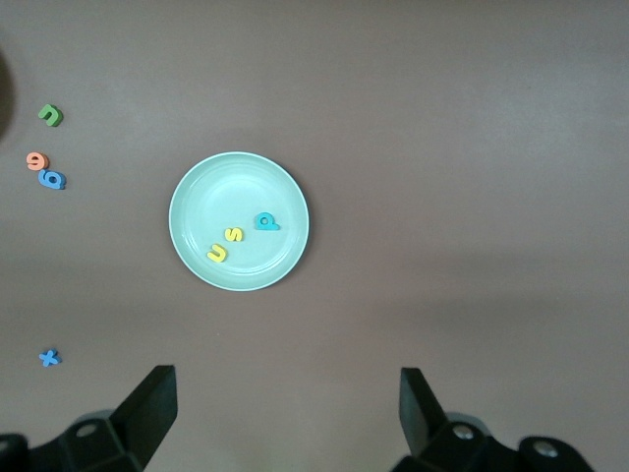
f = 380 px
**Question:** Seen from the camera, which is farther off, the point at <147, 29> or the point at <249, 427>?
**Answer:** The farther one is the point at <249, 427>.

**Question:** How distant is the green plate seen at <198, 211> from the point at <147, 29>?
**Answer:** I'd say 25.8 cm.

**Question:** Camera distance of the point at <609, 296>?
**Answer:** Maybe 58.1 cm.

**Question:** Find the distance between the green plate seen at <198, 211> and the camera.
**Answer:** 55.3 cm.

